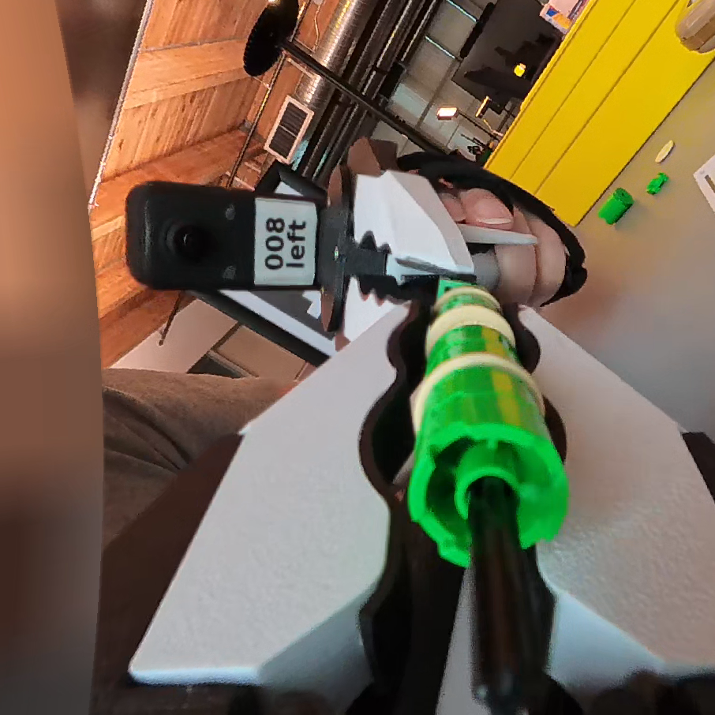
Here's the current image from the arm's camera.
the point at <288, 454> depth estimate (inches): 3.7
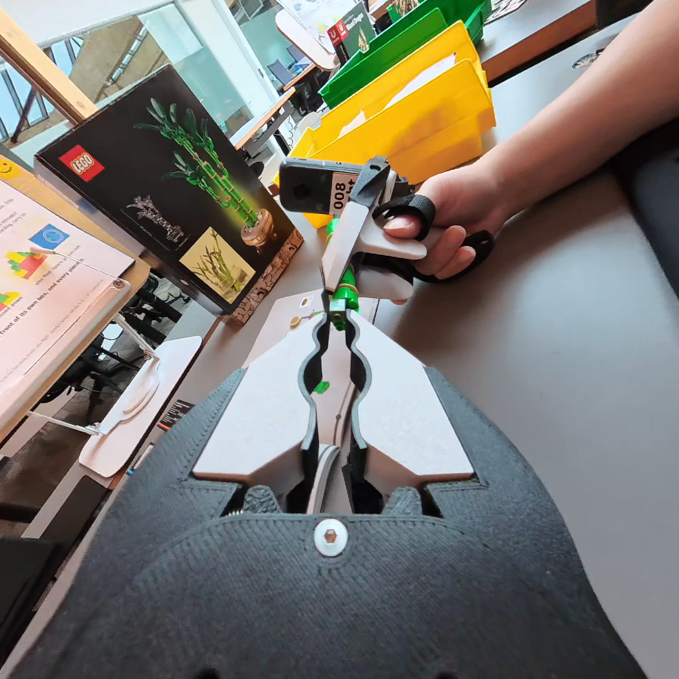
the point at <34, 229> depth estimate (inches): 13.4
